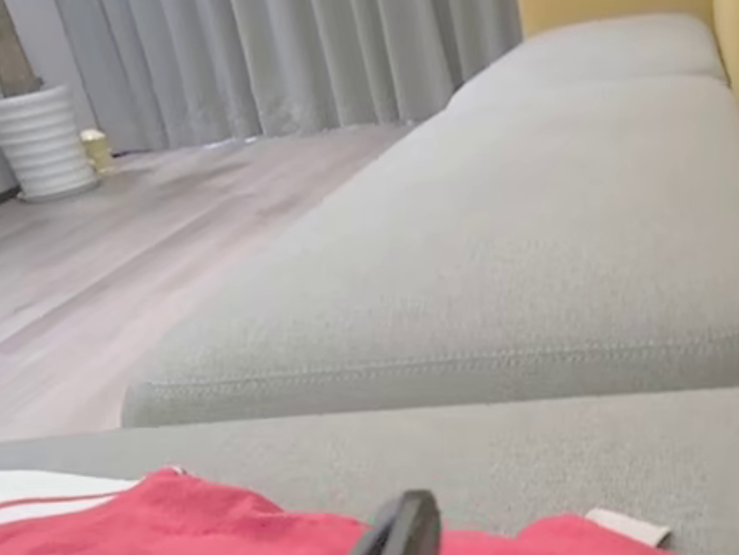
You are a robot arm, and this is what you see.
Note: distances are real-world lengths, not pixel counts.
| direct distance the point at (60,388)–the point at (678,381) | 142.1 centimetres. |
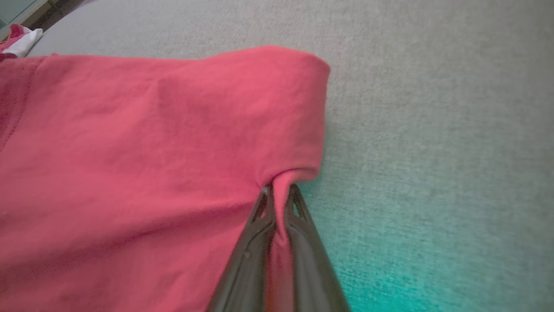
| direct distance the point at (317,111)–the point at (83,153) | 13.0 centimetres. |
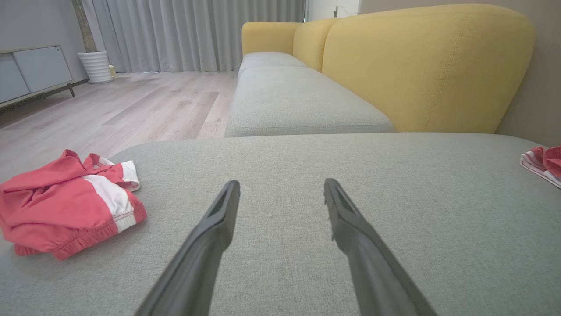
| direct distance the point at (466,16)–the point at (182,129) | 149.4 centimetres. |
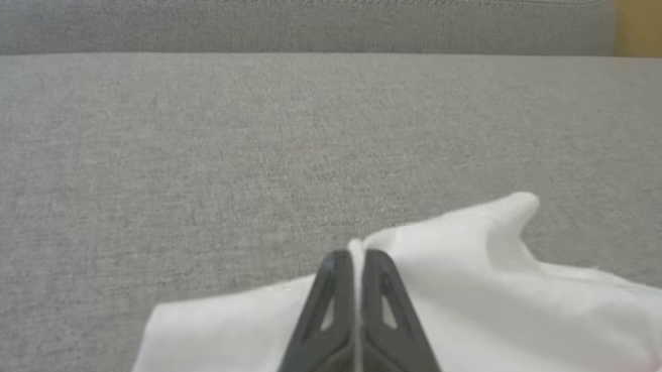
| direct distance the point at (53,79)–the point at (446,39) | 29.2 centimetres. |
